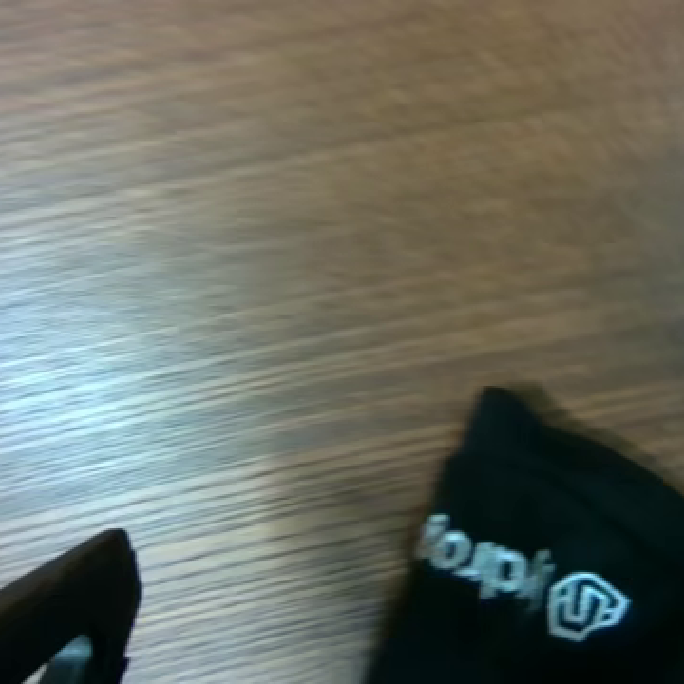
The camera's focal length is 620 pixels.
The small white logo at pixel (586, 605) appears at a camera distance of 13.4 cm.
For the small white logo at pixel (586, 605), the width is 1.6 cm.
